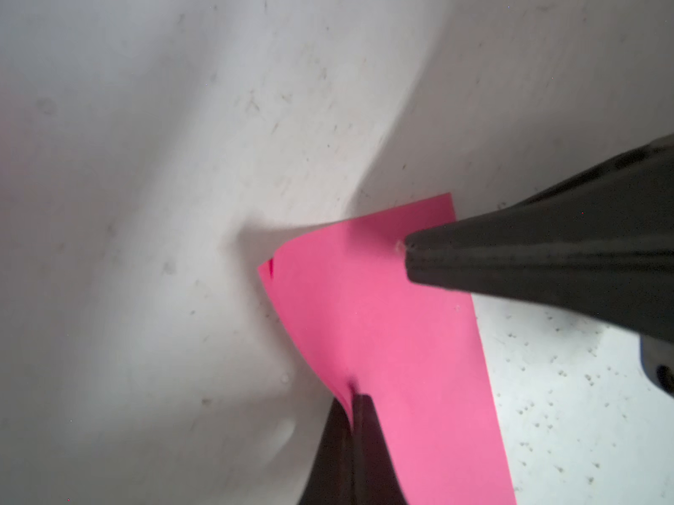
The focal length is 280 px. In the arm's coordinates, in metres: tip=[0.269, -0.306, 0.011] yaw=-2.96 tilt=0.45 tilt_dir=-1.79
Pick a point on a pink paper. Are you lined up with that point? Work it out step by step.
Pink paper: pixel (384, 333)
Where the gripper would land: (355, 403)
Error right in the picture ≈ 0.010 m
Error up in the picture ≈ 0.023 m
Picture right, in the arm's axes = (cos(yaw), sin(yaw)) = (cos(-2.96), sin(-2.96)) = (-0.984, -0.181)
Picture up, in the arm's axes = (-sin(yaw), cos(yaw)) = (0.181, -0.984)
Move = error right × picture right + error up × picture up = 0.010 × (-0.984, -0.181) + 0.023 × (0.181, -0.984) = (-0.006, -0.024) m
Goal = tip + move = (0.269, -0.306) + (-0.006, -0.024) = (0.263, -0.330) m
Length of the move = √((-0.006)² + (-0.024)²) = 0.025 m
Lined up (within 0.02 m)? 0.025 ≥ 0.02, so no
